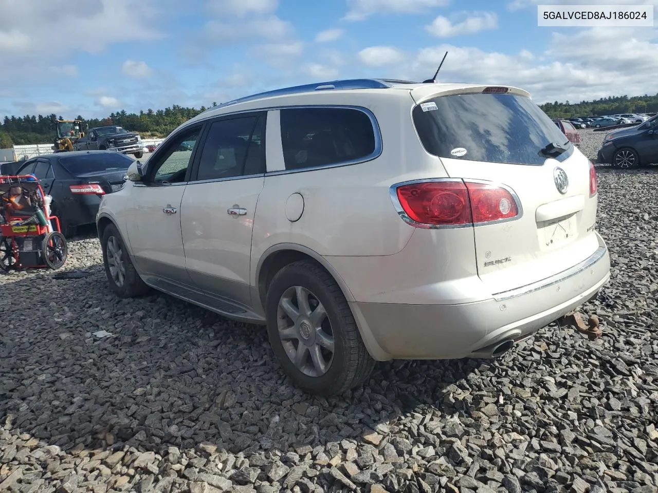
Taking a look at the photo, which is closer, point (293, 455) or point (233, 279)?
point (293, 455)

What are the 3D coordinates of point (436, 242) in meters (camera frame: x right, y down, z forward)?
(0.53, -0.02, 2.61)

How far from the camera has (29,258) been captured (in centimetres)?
747

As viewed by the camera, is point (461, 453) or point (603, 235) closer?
point (461, 453)

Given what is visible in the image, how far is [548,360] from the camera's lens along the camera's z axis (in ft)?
11.9

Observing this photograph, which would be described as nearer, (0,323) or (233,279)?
(233,279)

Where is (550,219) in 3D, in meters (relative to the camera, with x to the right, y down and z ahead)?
(1.23, -0.15, 2.96)

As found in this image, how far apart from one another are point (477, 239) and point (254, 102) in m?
2.12

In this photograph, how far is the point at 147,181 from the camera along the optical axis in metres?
4.94

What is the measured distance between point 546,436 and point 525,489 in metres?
0.45

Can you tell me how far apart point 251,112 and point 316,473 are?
251 cm

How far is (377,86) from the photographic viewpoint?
10.6 feet

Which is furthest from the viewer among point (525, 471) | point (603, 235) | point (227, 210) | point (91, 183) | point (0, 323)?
point (91, 183)

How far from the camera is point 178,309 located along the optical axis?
5223 millimetres

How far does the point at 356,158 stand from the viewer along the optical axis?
3.00 meters

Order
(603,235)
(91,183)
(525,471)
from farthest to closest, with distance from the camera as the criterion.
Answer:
(91,183)
(603,235)
(525,471)

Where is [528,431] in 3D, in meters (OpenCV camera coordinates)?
(1.08, 1.00, 2.88)

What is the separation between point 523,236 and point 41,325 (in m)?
4.42

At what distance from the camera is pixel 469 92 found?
311 centimetres

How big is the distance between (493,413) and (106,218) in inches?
177

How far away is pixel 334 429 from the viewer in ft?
10.0

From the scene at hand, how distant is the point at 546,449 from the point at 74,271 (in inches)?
257

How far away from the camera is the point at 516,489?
2.46 meters
